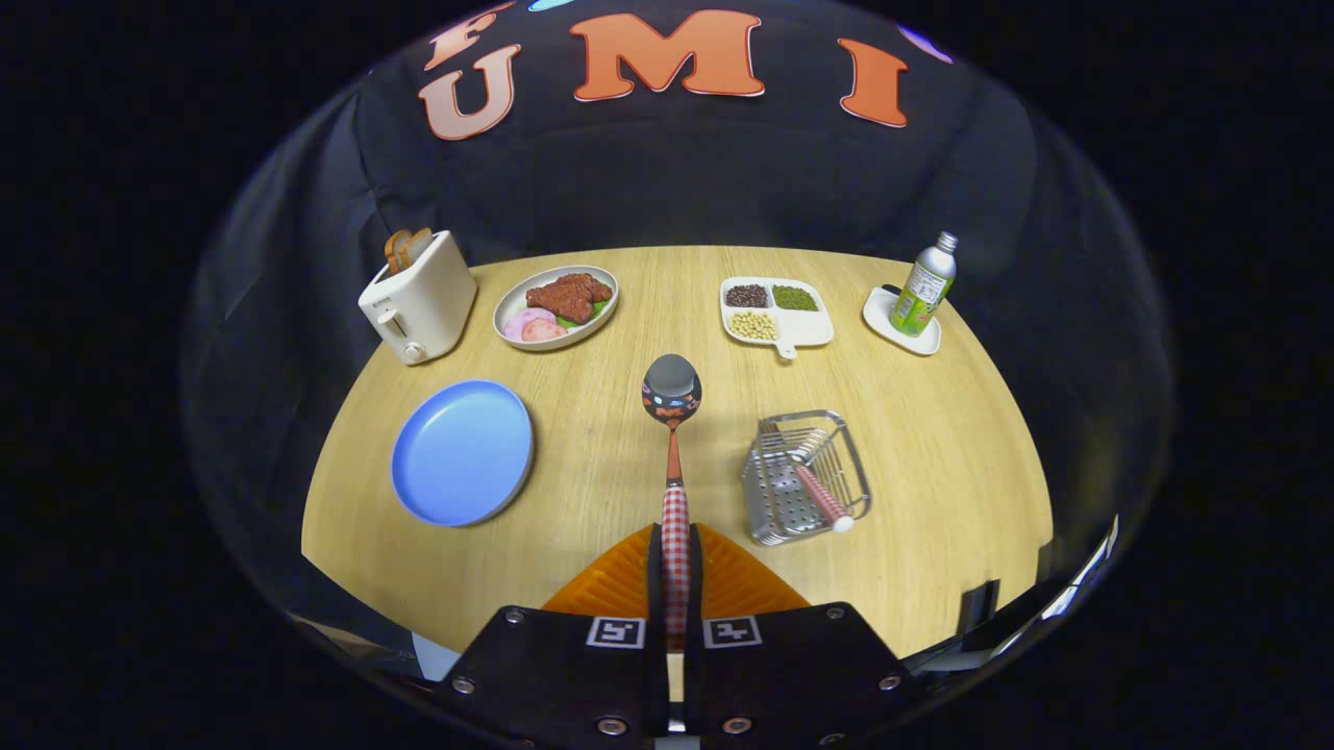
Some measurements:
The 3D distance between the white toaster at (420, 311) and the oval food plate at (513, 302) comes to 6.5 inches.
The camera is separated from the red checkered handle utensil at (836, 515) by 7.5 inches.
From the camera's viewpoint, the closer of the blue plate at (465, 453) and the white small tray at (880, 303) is the blue plate.
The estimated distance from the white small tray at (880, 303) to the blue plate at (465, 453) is 25.2 inches.
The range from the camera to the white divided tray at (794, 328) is 16.7 inches.
